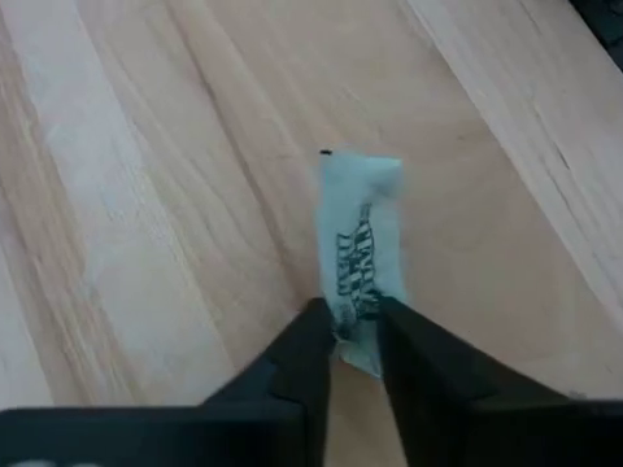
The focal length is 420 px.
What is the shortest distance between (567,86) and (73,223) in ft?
0.44

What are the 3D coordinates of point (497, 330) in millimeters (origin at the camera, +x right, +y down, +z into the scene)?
(45, 23, 101)

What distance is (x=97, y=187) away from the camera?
10.8cm

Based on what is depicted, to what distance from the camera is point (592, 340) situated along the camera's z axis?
0.328 ft

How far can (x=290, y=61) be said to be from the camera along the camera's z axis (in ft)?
0.37

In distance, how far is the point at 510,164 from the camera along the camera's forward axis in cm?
10.7

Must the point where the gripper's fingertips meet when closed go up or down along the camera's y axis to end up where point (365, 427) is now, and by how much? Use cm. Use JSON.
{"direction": "down", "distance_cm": 2.5}

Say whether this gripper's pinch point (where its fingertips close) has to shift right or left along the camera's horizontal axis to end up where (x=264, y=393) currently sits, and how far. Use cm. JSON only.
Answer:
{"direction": "left", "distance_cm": 1.7}

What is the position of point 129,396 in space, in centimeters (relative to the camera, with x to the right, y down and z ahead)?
(-4.4, 3.9, 10.0)

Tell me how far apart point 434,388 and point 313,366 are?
0.02 meters

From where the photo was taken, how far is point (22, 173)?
4.31 inches

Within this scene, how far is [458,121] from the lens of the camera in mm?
109

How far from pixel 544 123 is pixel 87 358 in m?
0.13

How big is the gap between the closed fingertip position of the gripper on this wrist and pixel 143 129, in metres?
0.07

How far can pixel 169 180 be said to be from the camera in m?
0.11

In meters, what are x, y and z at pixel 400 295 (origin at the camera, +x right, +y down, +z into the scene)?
(0.020, 0.014, 0.096)

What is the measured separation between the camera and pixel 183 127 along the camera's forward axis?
0.11 meters

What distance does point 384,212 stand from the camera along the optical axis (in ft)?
0.32

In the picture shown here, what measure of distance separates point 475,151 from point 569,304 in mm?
44

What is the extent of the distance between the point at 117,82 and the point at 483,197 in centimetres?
10.1

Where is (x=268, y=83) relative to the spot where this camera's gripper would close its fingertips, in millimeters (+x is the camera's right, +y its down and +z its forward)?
(-22, -60, 3)

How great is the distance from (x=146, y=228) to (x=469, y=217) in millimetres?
82
